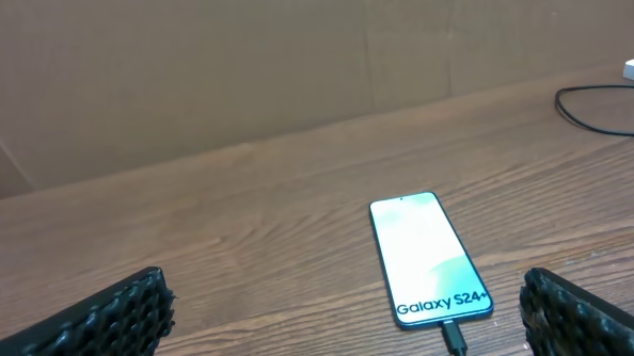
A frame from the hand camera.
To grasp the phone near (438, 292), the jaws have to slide right.
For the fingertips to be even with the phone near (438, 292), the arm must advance 13.4 cm.
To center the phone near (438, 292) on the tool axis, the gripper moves 8.3 cm to the right and 14.3 cm down.
